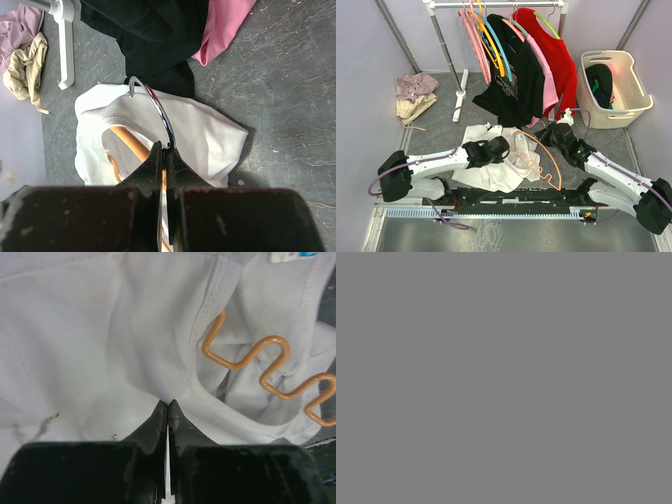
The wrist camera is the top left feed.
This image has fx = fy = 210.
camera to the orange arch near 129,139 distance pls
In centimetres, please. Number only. 17.1
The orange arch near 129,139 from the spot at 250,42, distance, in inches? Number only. 6.8
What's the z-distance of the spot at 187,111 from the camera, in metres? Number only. 0.255
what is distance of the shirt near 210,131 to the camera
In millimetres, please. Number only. 238
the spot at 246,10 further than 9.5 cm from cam Yes
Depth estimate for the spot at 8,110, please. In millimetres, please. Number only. 661
